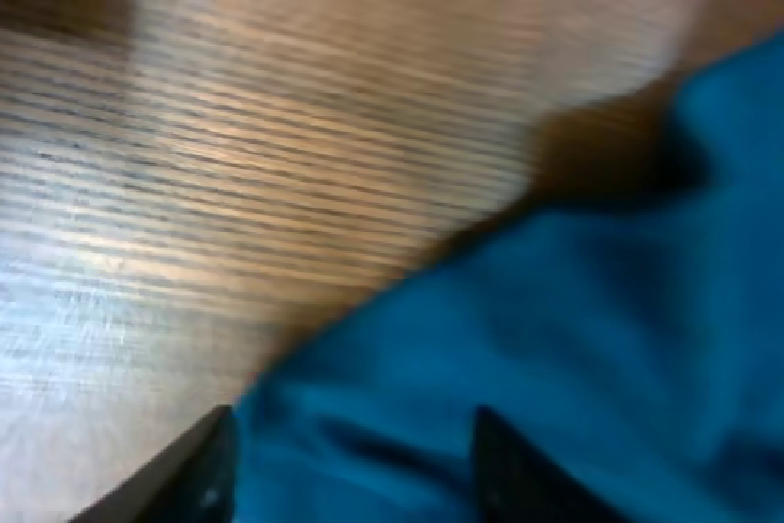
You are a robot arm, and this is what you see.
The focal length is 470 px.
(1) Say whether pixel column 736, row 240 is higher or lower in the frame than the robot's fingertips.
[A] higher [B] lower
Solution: A
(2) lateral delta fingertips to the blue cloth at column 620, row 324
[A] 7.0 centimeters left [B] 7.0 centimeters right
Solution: B
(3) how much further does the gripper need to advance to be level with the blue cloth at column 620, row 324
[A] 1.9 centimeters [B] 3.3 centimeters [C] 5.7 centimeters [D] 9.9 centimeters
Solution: B
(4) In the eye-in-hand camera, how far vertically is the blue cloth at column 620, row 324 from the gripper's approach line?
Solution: 0.3 centimeters up.
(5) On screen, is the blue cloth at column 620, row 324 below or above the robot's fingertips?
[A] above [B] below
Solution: A
